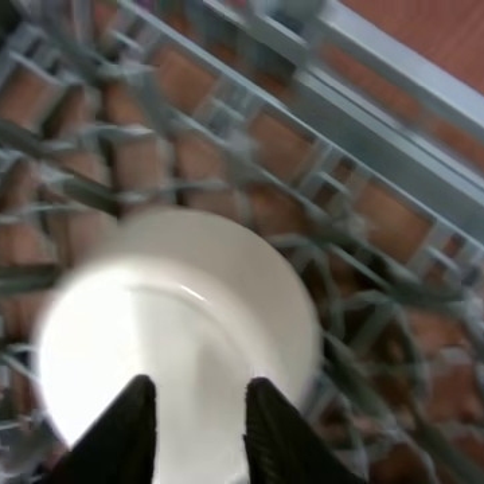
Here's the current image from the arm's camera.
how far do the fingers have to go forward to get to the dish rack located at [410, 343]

11.3 cm.

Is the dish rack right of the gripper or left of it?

Right.

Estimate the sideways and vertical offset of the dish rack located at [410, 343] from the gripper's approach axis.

11.0 cm to the right, 7.3 cm down.

